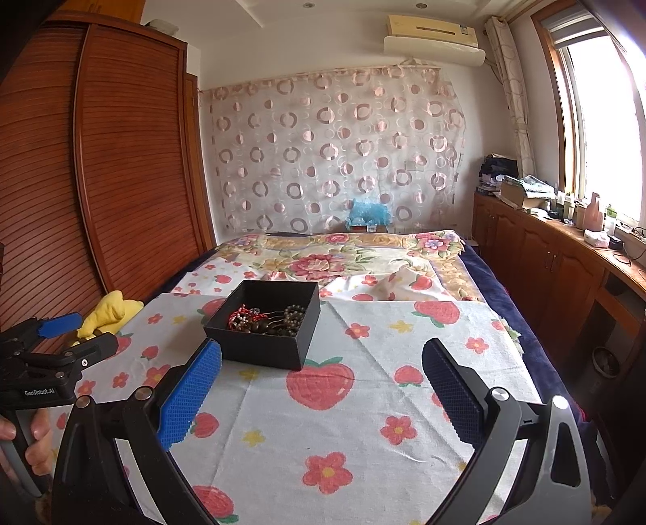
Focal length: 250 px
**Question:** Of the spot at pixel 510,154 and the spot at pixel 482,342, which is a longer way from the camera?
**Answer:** The spot at pixel 510,154

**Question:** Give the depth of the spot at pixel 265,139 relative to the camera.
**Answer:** 194 cm

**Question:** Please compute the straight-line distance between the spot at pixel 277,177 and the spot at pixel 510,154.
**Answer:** 220 cm

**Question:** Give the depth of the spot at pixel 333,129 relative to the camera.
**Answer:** 184 cm

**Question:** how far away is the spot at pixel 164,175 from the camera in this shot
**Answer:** 102 cm

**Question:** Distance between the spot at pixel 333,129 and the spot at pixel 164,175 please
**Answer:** 141 cm

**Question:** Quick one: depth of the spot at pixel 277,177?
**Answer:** 208 cm

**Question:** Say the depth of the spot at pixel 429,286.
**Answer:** 77 cm

